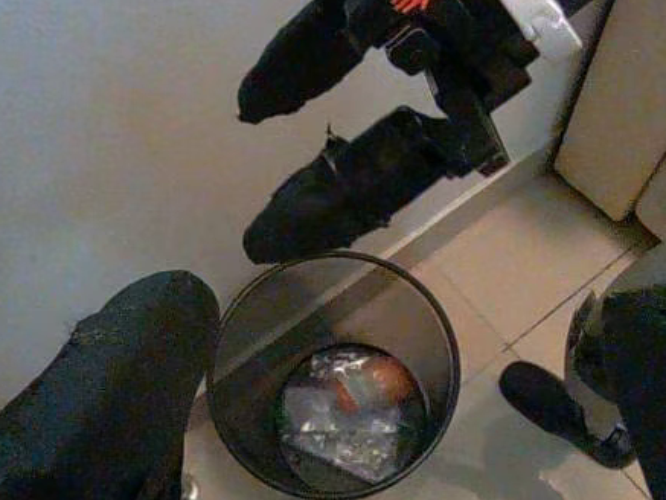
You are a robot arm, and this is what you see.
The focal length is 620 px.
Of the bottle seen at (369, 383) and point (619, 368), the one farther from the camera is the bottle seen at (369, 383).
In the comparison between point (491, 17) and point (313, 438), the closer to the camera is point (491, 17).
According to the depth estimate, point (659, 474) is 8.3 cm from the camera.
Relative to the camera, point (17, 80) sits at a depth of 37.1 cm.
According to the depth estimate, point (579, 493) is 75.5 cm from the camera.
